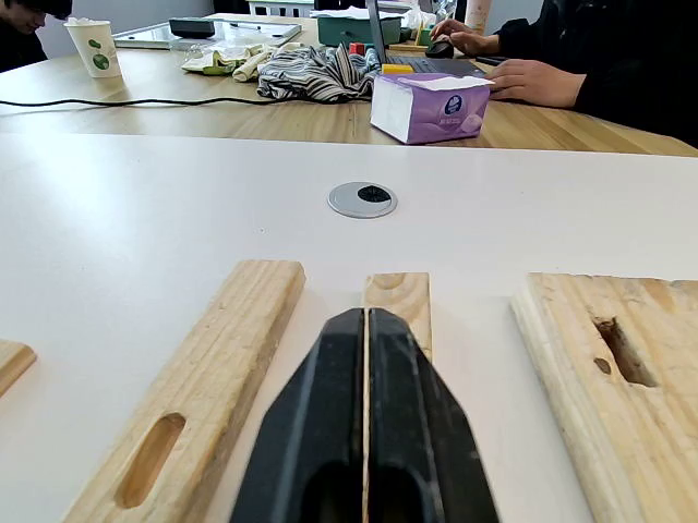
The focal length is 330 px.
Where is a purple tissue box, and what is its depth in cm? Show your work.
Pixel: (434, 106)
Edge pixels: (372, 108), (485, 108)
Size in the image = 485 - 372 = 113 px
Physical size ≈ 15.2 cm
Distance from the camera = focal length × physical size / size in the image = 330 × 15.2 / 113 = 44.4 cm
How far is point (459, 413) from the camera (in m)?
0.063
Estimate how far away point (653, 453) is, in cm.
11.1
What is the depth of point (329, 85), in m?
0.546
